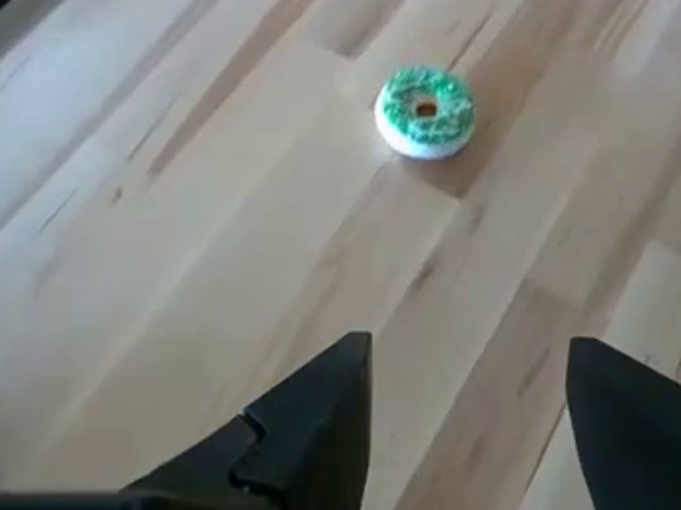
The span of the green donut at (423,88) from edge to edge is 0.05 meters.
